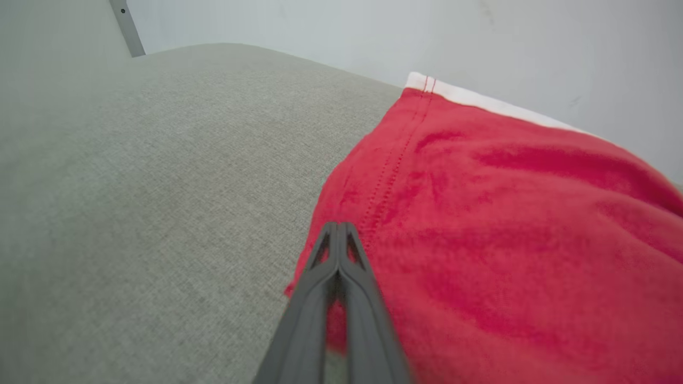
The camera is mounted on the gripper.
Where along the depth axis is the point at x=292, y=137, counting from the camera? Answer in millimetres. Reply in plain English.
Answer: The point at x=292, y=137 appears at a camera distance of 202 millimetres.
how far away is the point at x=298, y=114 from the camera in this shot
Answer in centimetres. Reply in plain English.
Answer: From the lens, the point at x=298, y=114 is about 22.4 centimetres away.
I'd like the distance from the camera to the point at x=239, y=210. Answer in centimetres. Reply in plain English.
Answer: The estimated depth of the point at x=239, y=210 from the camera is 15.0 centimetres.
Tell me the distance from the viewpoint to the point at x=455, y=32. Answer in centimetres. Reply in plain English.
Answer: The distance from the camera to the point at x=455, y=32 is 40.6 centimetres.
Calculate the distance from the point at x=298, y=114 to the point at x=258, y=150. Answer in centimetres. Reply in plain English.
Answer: The Euclidean distance from the point at x=298, y=114 to the point at x=258, y=150 measures 5.8 centimetres.
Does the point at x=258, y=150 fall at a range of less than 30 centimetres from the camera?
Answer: Yes.
